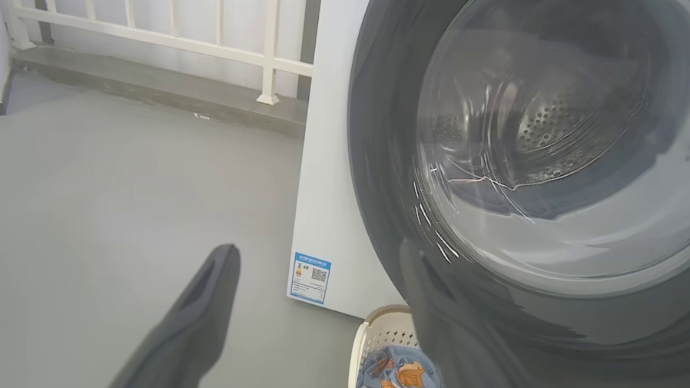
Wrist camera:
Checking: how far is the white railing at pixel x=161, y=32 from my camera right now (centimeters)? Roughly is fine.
134 cm.
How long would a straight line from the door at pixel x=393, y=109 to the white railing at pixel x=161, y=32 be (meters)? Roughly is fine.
1.23 m.
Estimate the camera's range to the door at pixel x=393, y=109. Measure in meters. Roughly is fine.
0.48 m.
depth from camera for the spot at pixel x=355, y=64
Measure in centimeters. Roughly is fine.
45 cm.
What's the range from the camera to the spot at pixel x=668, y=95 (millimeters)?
444 mm.
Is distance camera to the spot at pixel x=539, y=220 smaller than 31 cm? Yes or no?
No.
